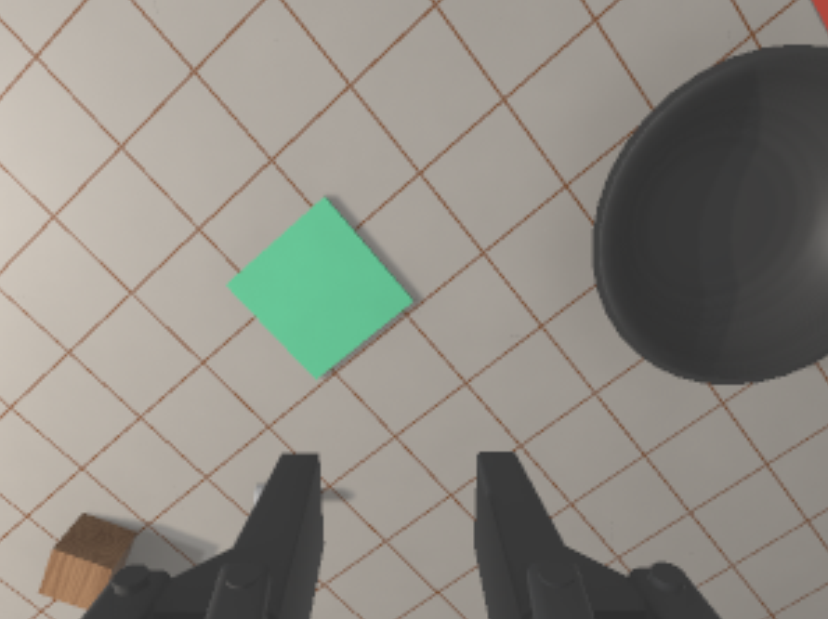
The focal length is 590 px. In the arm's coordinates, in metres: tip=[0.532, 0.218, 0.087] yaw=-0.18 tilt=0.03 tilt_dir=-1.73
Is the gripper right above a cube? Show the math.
Cube: pixel (85, 561)
Spot straight below the gripper: (397, 291)
Error right in the picture ≈ -0.164 m
Error up in the picture ≈ -0.139 m
Picture right, in the arm's axes = (cos(yaw), sin(yaw)) = (cos(-0.18), sin(-0.18)) = (0.984, -0.179)
Picture up, in the arm's axes = (-sin(yaw), cos(yaw)) = (0.179, 0.984)
Move = error right × picture right + error up × picture up = -0.164 × (0.984, -0.179) + (-0.139) × (0.179, 0.984) = (-0.186, -0.107) m
New position = tip + move = (0.532, 0.218) + (-0.186, -0.107) = (0.346, 0.111) m
Distance to move = √((-0.186)² + (-0.107)²) = 0.215 m
Lined up (within 0.02 m)? 0.215 ≥ 0.02, so no
